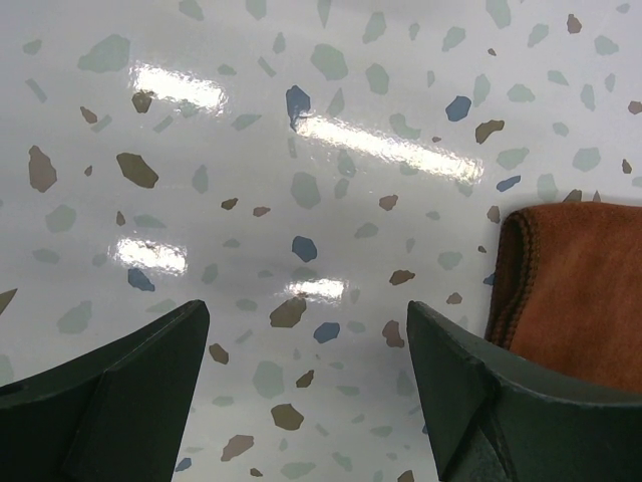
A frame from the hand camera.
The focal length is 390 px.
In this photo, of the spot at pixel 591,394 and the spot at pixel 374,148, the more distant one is the spot at pixel 374,148.
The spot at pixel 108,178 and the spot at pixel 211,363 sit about 11.0 centimeters from each other.
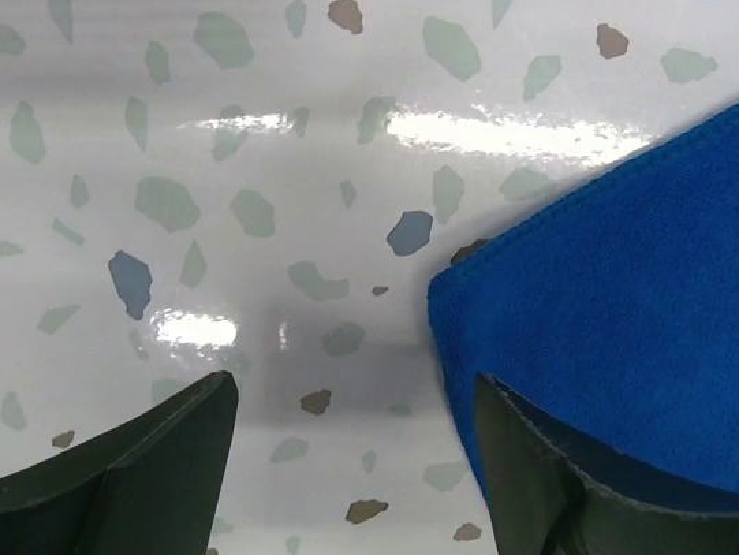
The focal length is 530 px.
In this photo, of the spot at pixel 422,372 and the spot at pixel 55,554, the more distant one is the spot at pixel 422,372.
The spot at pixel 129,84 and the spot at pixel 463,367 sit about 13.3 centimeters from each other.
